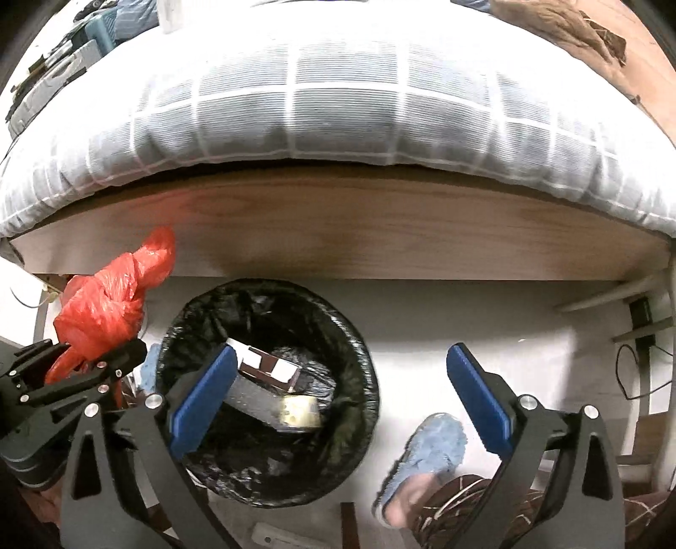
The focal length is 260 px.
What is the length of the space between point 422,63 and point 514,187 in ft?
0.37

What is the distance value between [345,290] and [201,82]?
500 mm

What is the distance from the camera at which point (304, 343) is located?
38.1 centimetres

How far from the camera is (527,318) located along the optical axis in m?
0.54

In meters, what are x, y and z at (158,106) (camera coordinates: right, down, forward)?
(-0.100, -0.091, 0.090)

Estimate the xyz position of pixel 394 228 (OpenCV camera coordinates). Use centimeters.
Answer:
(4.2, -3.9, 21.1)

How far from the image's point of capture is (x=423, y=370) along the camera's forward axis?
499 millimetres

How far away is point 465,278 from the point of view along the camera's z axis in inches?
12.00

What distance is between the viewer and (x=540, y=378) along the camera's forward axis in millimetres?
480

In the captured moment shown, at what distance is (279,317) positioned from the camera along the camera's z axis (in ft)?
1.09

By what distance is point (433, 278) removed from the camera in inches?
12.06

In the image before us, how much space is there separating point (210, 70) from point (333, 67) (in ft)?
0.20

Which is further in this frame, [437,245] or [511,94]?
[437,245]

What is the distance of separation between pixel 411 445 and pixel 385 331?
0.811 feet

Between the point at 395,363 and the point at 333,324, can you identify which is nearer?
the point at 333,324

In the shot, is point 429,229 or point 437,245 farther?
point 437,245

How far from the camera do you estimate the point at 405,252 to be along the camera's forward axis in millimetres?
251

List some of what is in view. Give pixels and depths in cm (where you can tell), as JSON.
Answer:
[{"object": "yellowish packet", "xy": [302, 412], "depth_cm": 40.1}, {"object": "blue slipper", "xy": [430, 452], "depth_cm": 38.4}, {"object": "clear wrap", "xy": [253, 400]}, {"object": "bin", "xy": [355, 338], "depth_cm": 28.0}, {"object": "red bag", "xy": [113, 304]}]
